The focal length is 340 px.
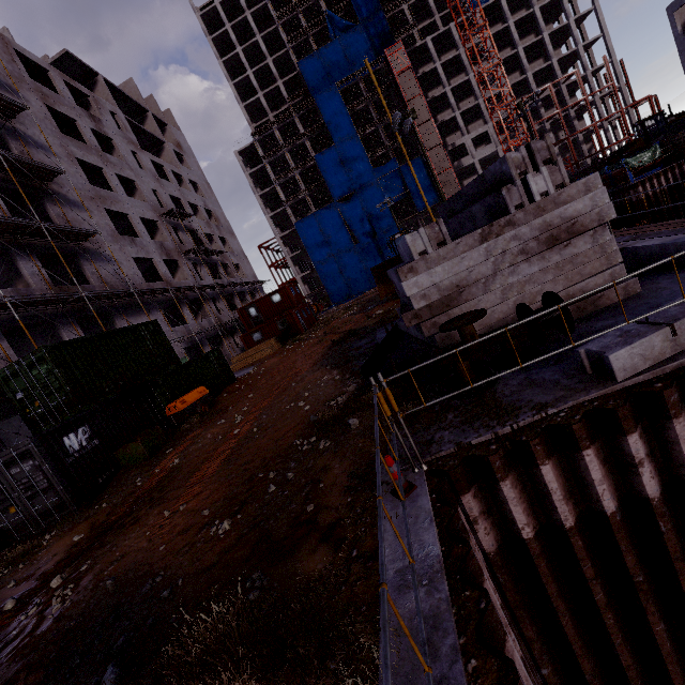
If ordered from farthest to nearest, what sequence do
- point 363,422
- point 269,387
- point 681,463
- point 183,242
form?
point 183,242, point 269,387, point 363,422, point 681,463

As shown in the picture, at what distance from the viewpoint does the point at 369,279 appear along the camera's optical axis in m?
60.8

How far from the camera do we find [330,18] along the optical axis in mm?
56750

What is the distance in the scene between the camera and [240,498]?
20.1 feet

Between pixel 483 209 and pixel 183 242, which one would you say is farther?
pixel 183 242

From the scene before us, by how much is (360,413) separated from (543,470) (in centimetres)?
357

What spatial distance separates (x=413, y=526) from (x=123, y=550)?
577 centimetres

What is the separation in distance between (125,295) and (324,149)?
4633 centimetres

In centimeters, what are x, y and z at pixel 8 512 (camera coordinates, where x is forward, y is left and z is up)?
(987, 964, -489)

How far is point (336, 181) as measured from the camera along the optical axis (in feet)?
190

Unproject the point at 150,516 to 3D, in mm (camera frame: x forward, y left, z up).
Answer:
(7012, 3933, -3561)

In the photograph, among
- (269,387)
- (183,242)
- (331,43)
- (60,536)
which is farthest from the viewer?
(331,43)

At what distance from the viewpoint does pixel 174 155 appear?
43625 mm

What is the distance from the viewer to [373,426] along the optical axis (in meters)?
6.23

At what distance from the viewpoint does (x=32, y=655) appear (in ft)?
15.3

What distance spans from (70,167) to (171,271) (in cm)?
1129

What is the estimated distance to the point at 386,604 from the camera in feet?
4.77

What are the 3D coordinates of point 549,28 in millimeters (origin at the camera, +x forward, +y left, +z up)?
(56281, -34033, 51620)

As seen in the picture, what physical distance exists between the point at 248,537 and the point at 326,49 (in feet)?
243

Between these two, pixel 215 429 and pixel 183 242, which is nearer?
pixel 215 429

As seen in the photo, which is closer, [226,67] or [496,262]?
[496,262]

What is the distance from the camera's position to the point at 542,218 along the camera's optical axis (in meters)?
6.41

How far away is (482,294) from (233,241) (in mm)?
49684
